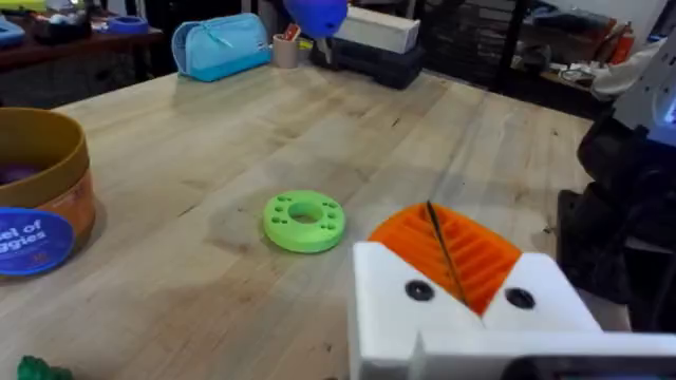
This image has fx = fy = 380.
(1) Find the depth of the surface at [85, 77]. Tell me briefly.
Solution: Looks like 222.6 cm.
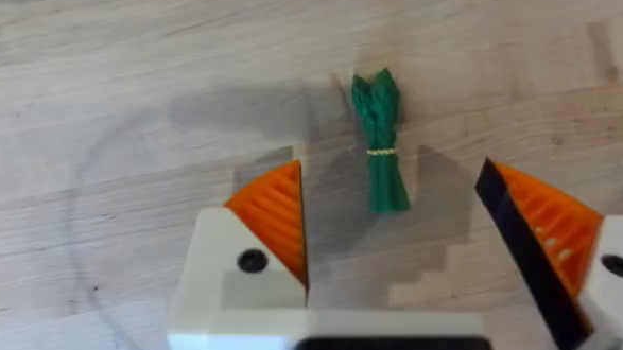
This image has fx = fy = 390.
(2) Find the depth of the surface at [84, 301]. Tell me briefly.
Solution: Looks like 26.4 cm.
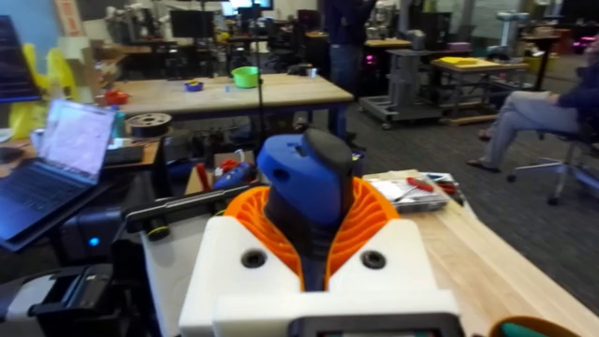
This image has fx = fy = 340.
(3) Find the depth of the surface at [20, 51]. Tell me briefly.
Solution: Looks like 147.3 cm.
